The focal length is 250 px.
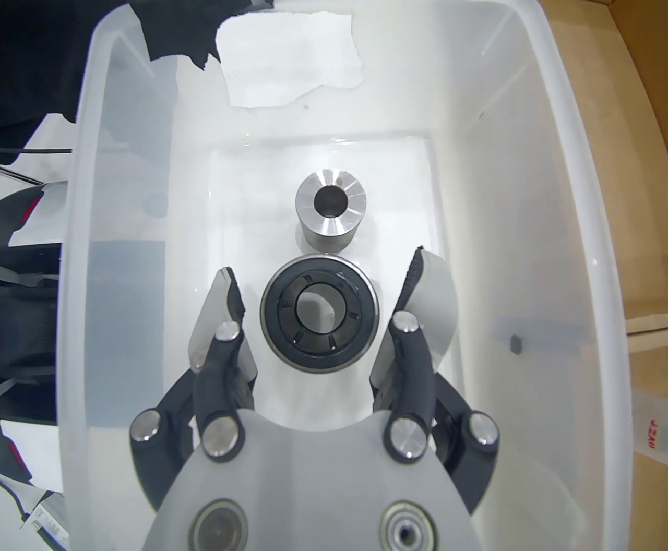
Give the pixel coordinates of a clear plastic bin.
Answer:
[522, 156]

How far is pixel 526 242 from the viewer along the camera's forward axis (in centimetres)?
11.7

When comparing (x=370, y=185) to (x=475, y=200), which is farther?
(x=370, y=185)

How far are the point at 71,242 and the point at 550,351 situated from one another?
20.3cm

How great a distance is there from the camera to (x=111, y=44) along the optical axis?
100 millimetres

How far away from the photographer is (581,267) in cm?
9.1

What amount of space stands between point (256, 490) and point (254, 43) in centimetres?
17.0

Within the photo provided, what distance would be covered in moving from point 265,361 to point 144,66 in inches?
7.15

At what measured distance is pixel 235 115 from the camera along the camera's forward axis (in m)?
0.166

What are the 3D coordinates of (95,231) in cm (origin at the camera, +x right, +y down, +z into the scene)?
(-8.8, -1.2, 9.2)

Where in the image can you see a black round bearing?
(319,327)

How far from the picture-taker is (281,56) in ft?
0.411

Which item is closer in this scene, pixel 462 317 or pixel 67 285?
pixel 67 285

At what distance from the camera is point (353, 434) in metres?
0.057

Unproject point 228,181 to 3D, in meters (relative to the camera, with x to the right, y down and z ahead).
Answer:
(-0.074, -0.062, 0.189)

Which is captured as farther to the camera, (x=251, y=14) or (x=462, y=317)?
(x=462, y=317)

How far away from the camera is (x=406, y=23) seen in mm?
111

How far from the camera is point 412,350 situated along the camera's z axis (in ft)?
0.254

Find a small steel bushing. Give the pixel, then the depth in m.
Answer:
(330, 210), 0.133 m

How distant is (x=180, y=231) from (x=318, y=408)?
0.160 meters
